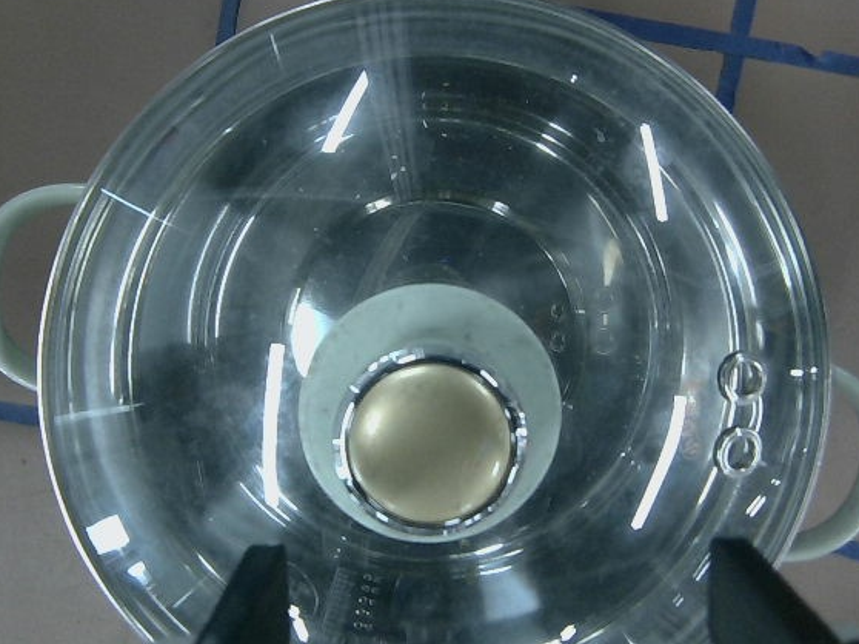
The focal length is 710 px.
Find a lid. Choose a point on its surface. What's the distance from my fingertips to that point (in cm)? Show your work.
Where the fingertips would meet: at (494, 563), depth: about 16.0 cm
Lid: at (431, 299), depth: about 18.6 cm
Ahead = object depth - fingertip depth = 18.6 - 16.0 = 2.6 cm
Right of the fingertips: about -1.5 cm
Down from the fingertips: about -5.9 cm
Total distance = sqrt(ahead^2 + right^2 + down^2) = sqrt(2.6^2 + (-1.5)^2 + (-5.9)^2) = 6.6 cm
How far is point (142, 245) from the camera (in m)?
0.220
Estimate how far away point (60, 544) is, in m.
0.362
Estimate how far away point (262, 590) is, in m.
0.127
